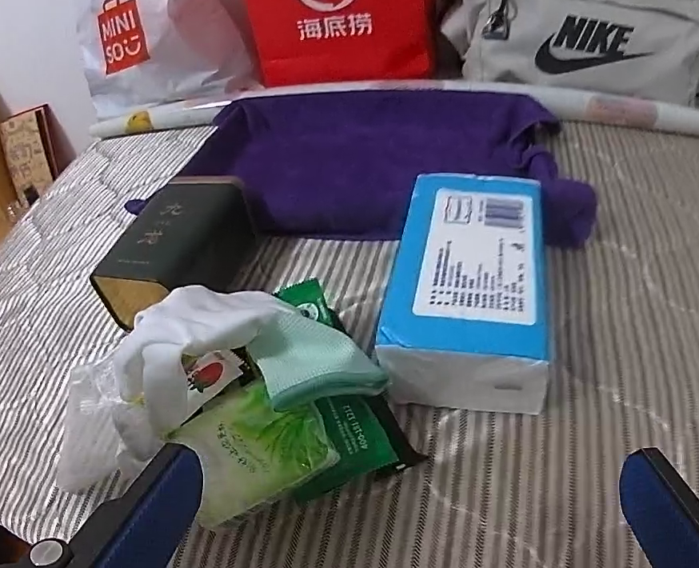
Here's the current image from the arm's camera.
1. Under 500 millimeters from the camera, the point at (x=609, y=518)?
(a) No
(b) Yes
b
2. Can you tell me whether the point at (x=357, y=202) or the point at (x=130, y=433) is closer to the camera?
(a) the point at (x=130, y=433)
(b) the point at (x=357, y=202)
a
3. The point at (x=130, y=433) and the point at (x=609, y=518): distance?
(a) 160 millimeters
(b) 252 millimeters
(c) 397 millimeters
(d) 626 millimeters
b
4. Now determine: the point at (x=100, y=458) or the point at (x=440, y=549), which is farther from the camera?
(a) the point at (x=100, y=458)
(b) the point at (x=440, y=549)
a
